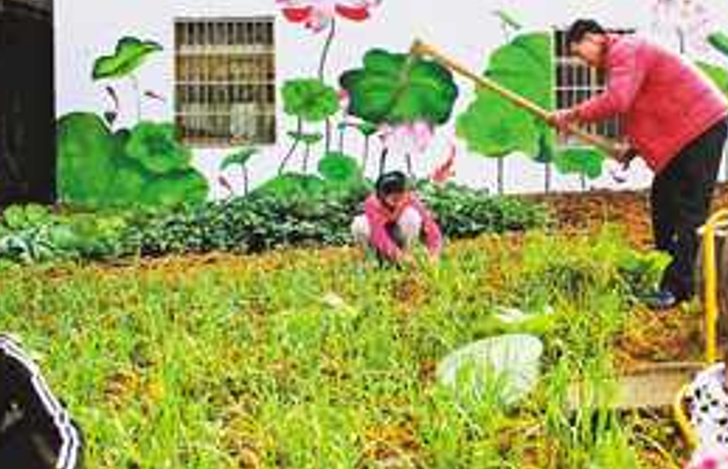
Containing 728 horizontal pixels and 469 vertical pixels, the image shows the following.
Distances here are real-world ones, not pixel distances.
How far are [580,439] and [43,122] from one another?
1339 centimetres

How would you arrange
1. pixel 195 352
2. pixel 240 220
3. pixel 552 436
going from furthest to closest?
pixel 240 220 → pixel 195 352 → pixel 552 436

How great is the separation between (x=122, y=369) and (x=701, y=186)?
121 inches

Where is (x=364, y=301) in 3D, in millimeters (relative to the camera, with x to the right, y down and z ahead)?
(11, 341, 6488)

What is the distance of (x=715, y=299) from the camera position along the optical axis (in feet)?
17.3

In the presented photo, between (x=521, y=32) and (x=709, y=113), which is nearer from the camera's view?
(x=709, y=113)

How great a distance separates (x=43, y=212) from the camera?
42.0ft

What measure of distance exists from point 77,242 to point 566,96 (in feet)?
17.7

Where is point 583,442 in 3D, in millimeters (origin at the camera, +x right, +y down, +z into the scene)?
(744, 703, 4211)

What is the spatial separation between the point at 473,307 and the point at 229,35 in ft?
26.4

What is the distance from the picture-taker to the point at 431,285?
7022 millimetres

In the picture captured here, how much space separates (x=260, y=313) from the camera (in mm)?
7070

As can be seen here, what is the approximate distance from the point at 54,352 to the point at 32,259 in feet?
18.5

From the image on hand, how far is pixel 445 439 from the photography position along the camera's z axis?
4.14 meters

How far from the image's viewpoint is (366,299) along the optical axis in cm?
654

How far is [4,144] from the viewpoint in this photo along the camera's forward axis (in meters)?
16.1

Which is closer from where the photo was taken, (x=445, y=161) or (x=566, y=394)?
(x=566, y=394)

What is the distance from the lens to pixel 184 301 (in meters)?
7.52

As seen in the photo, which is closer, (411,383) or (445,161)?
(411,383)

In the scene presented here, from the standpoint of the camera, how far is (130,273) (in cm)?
950

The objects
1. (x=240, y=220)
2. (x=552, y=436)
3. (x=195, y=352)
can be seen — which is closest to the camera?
(x=552, y=436)

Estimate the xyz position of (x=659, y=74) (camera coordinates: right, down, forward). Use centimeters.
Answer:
(158, -86, 651)

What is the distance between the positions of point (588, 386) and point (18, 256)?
7.88 m
